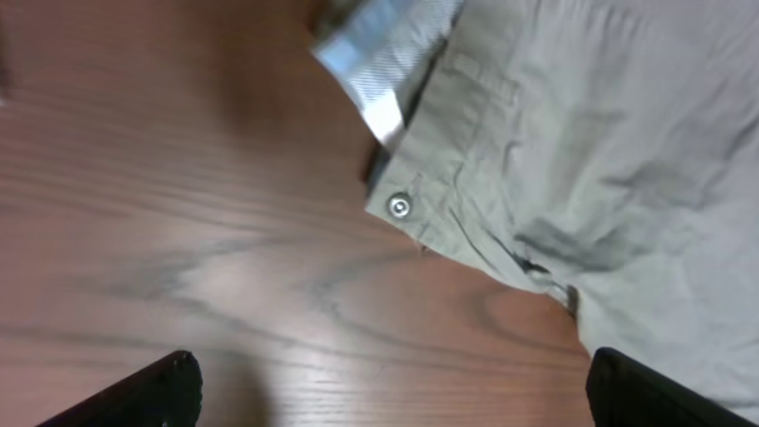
Input: gripper pushed 110mm where it points... still short of the garment @ 581,175? Answer in JSON.
Output: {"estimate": true}
Input: Find the depth of the button @ 401,199. [mm] Answer in JSON.
Output: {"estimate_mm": 235}
Input: The garment @ 581,175, left or right of the fingertips, and how much? [mm] Answer in JSON. Use signs: + is right.
Output: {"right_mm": 136}
